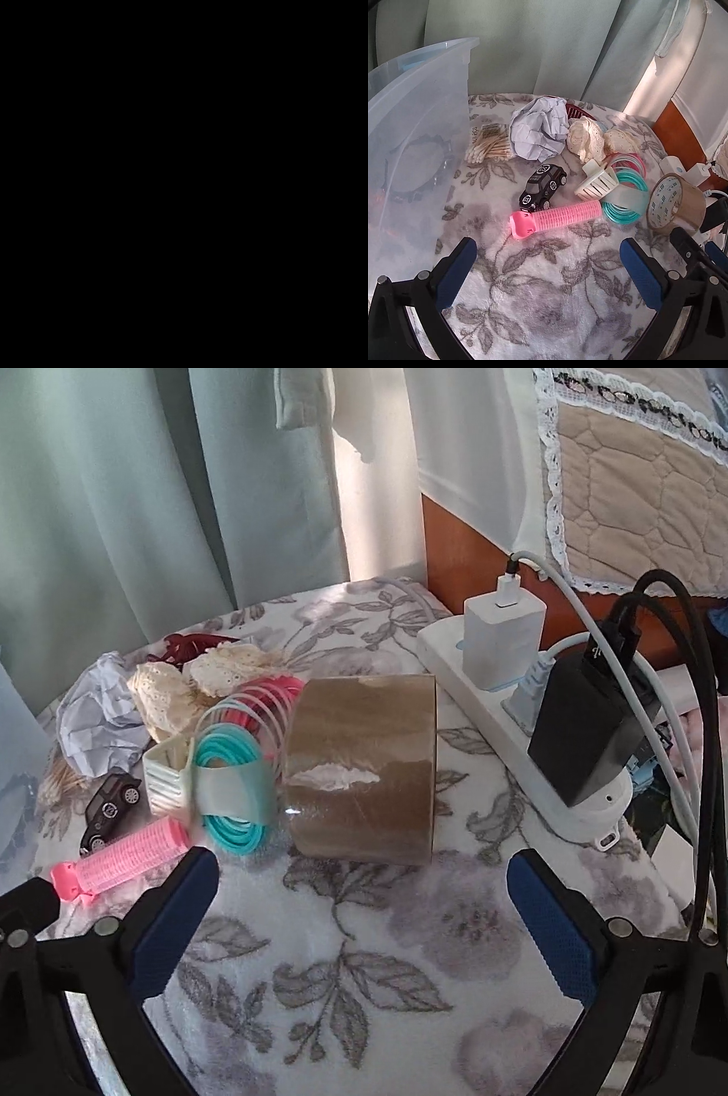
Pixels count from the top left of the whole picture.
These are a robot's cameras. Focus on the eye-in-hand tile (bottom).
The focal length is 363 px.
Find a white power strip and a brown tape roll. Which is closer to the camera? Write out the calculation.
White power strip: at (510, 737), depth ≈ 19.1 cm
Brown tape roll: at (362, 769), depth ≈ 13.1 cm
Compare the depths: 13.1 < 19.1
Closer: brown tape roll
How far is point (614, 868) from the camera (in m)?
0.150
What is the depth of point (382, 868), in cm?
17.9
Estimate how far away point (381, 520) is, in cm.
36.3
